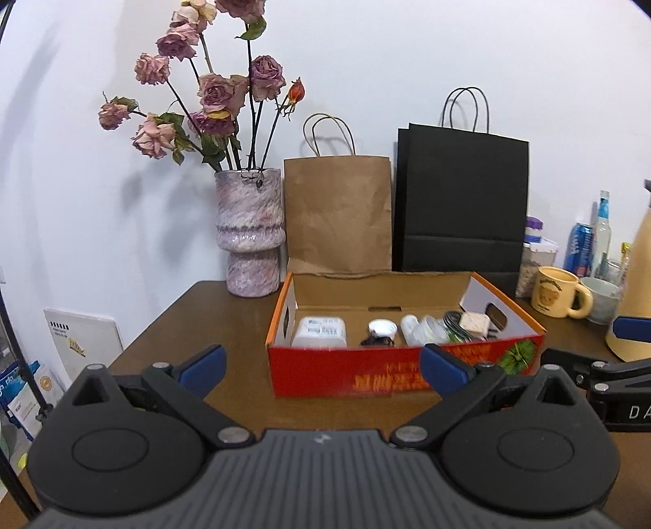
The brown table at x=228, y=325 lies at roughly 475 millimetres from the camera.
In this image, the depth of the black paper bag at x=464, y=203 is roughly 501 millimetres.
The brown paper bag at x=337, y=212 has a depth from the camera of 568 millimetres.
